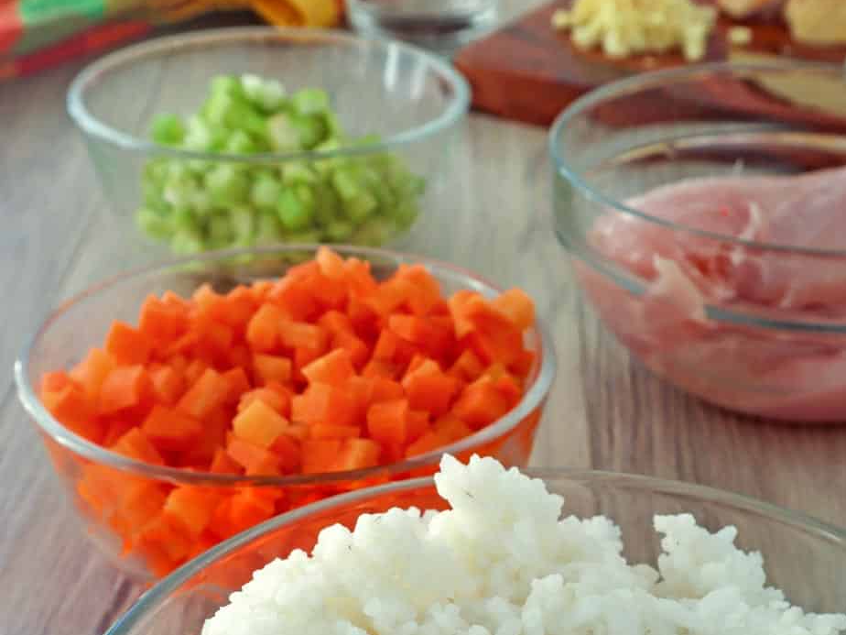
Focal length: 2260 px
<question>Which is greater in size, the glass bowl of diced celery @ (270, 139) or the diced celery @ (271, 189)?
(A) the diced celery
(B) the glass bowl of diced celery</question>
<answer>(B)</answer>
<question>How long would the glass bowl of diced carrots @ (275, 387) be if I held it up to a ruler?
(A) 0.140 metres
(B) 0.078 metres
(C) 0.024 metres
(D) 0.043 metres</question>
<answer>(A)</answer>
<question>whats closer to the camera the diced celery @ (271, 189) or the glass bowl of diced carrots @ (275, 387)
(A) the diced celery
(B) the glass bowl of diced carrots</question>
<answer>(B)</answer>
